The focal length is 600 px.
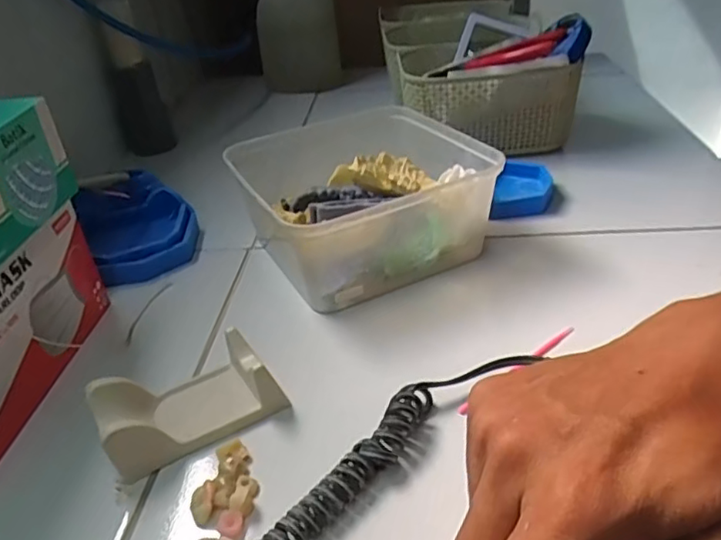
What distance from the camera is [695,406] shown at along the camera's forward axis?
7.80 inches

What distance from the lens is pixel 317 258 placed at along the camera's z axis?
0.365 m

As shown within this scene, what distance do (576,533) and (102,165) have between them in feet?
2.009

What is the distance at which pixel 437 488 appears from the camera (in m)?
0.277

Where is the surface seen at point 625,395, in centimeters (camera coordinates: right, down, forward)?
(9.0, 4.2, 20.4)

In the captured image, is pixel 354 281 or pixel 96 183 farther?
pixel 96 183

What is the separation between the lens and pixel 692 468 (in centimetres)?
17.8

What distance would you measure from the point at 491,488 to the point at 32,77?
1.941ft

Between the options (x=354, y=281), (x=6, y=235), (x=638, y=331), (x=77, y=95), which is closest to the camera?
(x=638, y=331)

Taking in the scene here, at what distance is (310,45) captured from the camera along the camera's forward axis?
2.496ft

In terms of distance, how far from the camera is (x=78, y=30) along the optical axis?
0.575 meters

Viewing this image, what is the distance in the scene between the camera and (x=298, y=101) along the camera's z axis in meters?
0.775

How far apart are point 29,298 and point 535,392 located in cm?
27.4

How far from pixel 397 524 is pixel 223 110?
2.060ft

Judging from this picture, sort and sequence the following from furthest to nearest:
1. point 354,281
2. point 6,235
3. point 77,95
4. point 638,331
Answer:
point 77,95, point 354,281, point 6,235, point 638,331

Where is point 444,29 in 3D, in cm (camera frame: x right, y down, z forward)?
(10.2, -29.3, 73.2)

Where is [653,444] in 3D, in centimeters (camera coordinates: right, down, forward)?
(9.1, 5.4, 18.6)

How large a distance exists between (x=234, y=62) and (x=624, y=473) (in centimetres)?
76.3

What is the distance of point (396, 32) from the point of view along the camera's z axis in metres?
0.738

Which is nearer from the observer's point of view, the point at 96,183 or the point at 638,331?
the point at 638,331

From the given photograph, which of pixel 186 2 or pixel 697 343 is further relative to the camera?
pixel 186 2

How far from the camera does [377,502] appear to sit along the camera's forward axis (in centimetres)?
27.4

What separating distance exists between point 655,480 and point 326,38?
697mm
